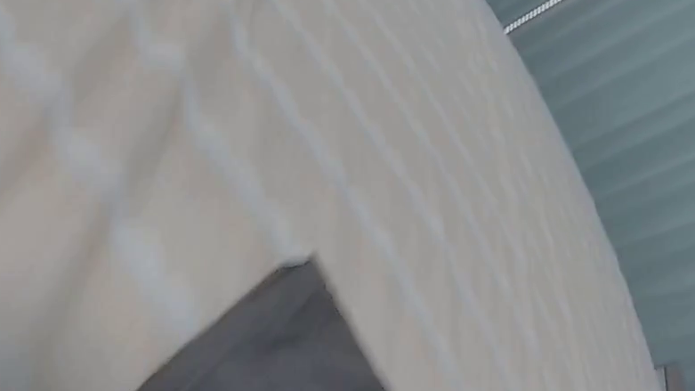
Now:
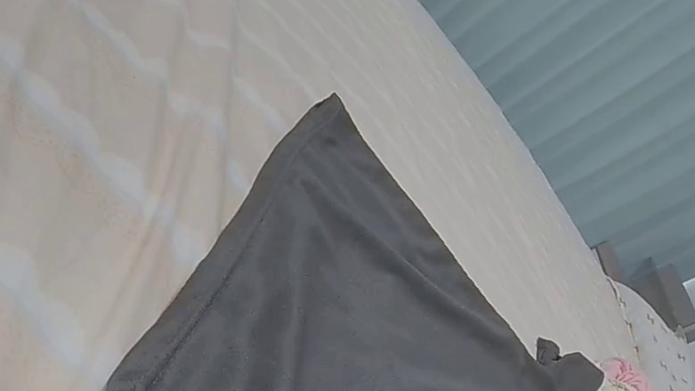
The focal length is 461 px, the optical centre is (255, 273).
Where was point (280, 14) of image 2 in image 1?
[289, 86]
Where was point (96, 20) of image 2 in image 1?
out of view
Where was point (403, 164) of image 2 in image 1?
[426, 340]
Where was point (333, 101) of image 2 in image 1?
[307, 268]
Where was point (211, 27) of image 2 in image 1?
[120, 122]
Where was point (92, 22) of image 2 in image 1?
out of view
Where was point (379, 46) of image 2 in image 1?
[449, 131]
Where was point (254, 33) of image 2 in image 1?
[214, 126]
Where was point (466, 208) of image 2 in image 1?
[511, 387]
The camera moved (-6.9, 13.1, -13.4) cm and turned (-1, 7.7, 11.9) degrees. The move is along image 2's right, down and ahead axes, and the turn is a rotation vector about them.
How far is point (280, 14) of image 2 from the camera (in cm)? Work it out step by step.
Match in image 1: (289, 86)
Lens distortion: too large to triangulate
Estimated depth: about 42.8 cm
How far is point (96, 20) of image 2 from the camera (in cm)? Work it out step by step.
Match in image 1: out of view, so can't triangulate
Estimated depth: about 24.7 cm
